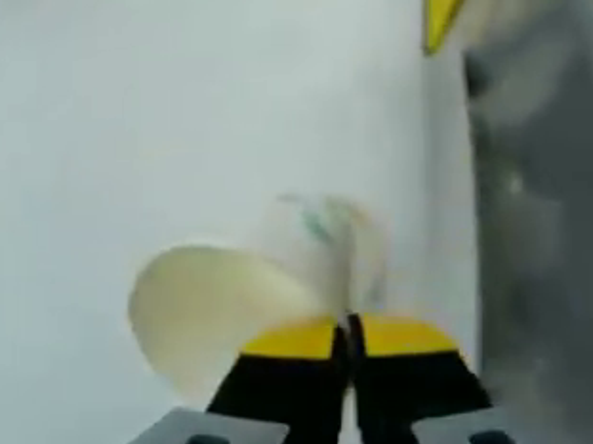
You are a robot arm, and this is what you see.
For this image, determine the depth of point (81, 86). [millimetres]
466 millimetres
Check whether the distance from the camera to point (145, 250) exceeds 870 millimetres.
no
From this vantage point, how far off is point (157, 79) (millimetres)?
441 millimetres
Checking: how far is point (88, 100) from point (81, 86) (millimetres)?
29 millimetres
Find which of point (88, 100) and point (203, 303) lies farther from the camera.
point (88, 100)
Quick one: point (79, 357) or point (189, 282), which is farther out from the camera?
point (79, 357)
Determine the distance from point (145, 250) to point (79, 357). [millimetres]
178 millimetres
